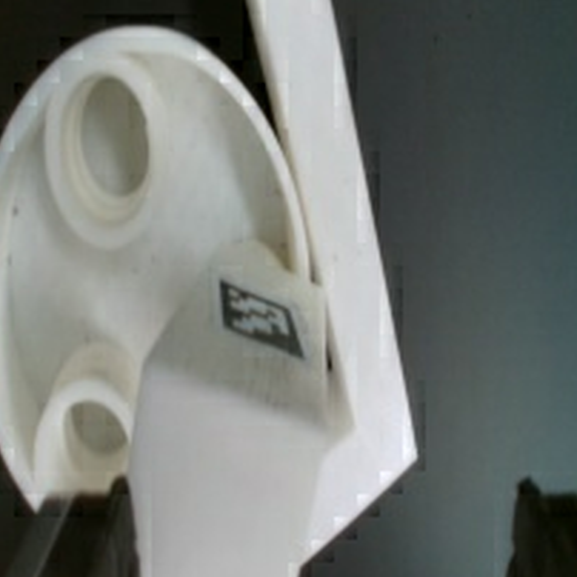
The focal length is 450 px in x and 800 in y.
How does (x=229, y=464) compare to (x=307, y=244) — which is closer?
(x=229, y=464)

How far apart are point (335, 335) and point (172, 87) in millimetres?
71

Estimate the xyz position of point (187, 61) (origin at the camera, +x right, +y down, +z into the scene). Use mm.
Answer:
(-29, -37, 130)

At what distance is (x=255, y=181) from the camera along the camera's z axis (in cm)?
15.8

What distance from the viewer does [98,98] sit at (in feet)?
0.485

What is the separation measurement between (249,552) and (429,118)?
128 millimetres

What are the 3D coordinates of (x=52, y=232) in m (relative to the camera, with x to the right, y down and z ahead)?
(-0.078, -0.010, 0.150)

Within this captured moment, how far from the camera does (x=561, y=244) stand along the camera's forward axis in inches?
7.96

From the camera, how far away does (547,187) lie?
19.6cm

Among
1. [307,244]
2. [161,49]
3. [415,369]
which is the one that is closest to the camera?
[161,49]

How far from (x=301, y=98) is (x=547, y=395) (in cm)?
15.6

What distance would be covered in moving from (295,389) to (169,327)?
0.028 metres

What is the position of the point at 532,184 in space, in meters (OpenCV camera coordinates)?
(0.105, -0.025, 0.194)

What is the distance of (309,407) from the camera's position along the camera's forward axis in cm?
9.3

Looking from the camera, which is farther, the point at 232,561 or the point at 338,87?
the point at 338,87

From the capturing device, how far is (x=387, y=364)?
161 millimetres

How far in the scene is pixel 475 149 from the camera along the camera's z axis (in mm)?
186

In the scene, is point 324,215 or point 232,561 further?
point 324,215

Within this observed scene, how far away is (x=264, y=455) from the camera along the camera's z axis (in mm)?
88

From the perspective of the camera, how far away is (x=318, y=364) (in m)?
0.109

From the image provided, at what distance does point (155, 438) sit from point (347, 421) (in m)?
0.094

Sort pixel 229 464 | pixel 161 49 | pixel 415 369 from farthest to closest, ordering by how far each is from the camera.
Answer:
pixel 415 369 > pixel 161 49 > pixel 229 464

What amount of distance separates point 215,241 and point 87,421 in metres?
0.058
